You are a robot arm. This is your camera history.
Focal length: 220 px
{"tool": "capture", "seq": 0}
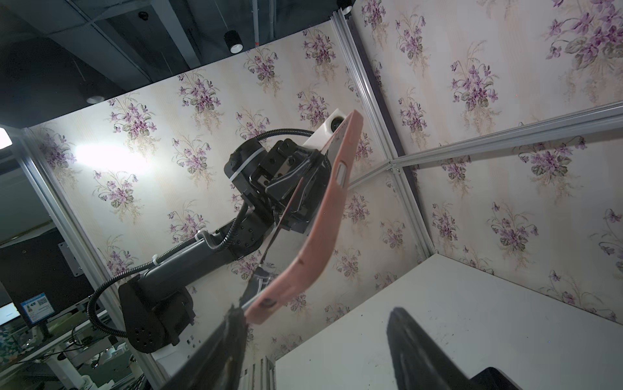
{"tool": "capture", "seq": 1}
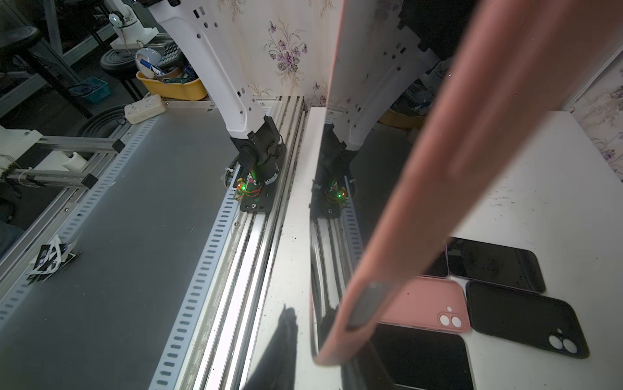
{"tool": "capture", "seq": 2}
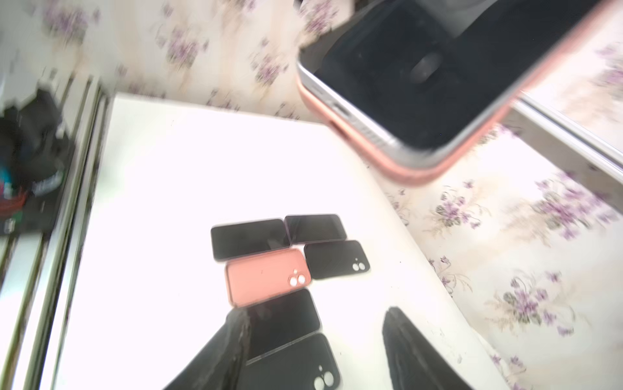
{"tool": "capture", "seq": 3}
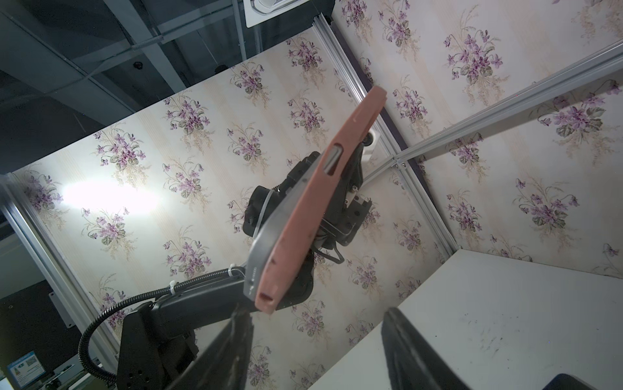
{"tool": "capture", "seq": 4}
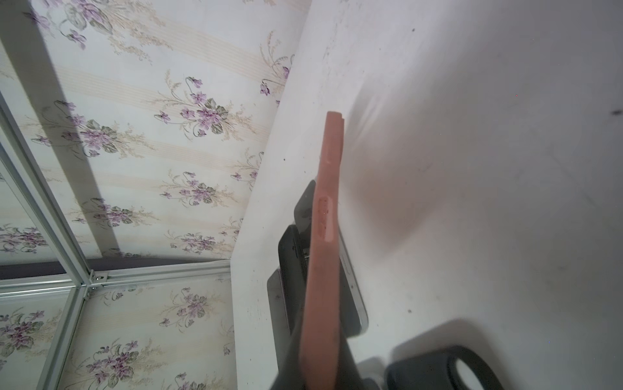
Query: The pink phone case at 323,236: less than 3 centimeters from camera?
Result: No
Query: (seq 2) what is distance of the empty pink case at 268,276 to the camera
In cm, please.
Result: 40.2 centimeters
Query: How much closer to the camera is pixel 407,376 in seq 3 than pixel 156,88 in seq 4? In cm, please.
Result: 30.8 centimeters
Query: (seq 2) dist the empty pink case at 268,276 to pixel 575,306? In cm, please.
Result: 59.3 centimeters
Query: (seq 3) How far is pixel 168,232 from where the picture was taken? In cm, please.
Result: 65.7 centimeters
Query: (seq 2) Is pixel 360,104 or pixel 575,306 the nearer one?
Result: Pixel 360,104
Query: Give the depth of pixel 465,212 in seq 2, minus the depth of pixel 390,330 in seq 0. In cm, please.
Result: 49.5 centimeters
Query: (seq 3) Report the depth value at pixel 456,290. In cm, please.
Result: 63.4 centimeters
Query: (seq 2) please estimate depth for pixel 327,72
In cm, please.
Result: 7.9 centimeters
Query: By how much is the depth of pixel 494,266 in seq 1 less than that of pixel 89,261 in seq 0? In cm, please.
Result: 24.1 centimeters
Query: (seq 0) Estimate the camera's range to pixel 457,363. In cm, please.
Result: 47.9 centimeters
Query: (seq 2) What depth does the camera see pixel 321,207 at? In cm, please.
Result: 57.3 centimeters
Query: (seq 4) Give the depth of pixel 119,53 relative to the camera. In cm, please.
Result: 33.5 centimeters
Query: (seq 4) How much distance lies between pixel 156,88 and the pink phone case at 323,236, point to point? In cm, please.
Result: 44.8 centimeters
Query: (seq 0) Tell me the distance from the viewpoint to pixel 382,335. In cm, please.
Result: 7.7 centimeters
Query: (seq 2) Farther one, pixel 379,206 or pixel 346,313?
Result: Pixel 379,206
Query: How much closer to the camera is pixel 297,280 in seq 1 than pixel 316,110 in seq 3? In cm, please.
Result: 38.8 centimeters
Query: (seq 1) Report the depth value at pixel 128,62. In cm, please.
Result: 115.1 centimeters
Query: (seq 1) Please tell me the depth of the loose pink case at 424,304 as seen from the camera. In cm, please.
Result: 36.5 centimeters
